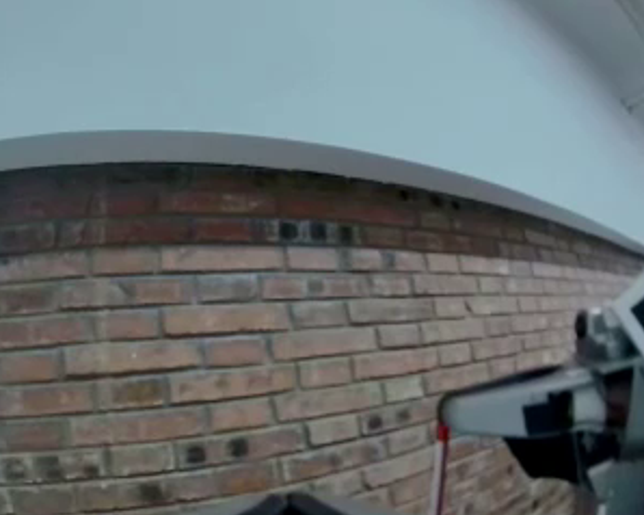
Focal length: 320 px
Q1. Along the viewing direction, how far away is pixel (117,234)? A rough figure will do.
A1. 0.50 metres

Q2. What's nearer the camera in this picture, pixel (508,317) or pixel (370,83)?
A2. Pixel (370,83)

Q3. In this picture, how far from the camera is pixel (271,349)? A rough figure will do.
A3. 0.56 metres

Q4. What's the depth to pixel (329,230)? A rough figure will do.
A4. 0.69 metres

Q5. What distance is pixel (424,128) from the camera at? A rough figure will do.
A5. 0.69 metres

